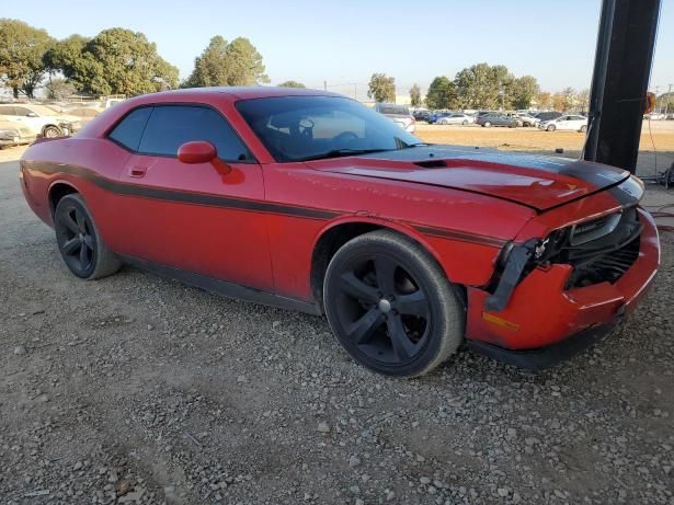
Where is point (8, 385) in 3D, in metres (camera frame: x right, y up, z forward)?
(-1.68, -0.68, 2.72)

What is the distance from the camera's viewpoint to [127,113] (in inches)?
152

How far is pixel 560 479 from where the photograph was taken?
192cm

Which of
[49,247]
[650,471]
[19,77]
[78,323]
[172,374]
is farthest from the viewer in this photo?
[19,77]

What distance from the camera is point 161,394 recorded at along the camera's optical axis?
8.49ft

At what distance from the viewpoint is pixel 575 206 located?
7.39ft

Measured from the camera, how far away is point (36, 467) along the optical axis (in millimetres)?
2097

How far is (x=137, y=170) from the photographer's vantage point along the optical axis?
11.6ft

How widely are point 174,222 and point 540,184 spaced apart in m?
2.16

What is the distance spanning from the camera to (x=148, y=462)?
6.92ft

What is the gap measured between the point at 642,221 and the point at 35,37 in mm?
67661

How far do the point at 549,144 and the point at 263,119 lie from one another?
67.4 feet

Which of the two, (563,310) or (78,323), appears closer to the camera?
(563,310)

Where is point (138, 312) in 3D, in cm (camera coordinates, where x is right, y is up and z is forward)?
(-134, -41, 359)

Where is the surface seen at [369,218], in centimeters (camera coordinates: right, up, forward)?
(15, 16, 246)

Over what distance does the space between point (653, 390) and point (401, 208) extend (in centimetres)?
144

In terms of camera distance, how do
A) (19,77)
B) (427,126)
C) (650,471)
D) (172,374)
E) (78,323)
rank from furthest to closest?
(19,77) > (427,126) > (78,323) > (172,374) > (650,471)

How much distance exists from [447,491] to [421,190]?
1.23 meters

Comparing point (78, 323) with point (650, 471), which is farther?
point (78, 323)

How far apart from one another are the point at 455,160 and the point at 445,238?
0.77 metres

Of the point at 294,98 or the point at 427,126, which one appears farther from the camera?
the point at 427,126

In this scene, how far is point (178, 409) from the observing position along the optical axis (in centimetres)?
247

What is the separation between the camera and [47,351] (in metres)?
3.09
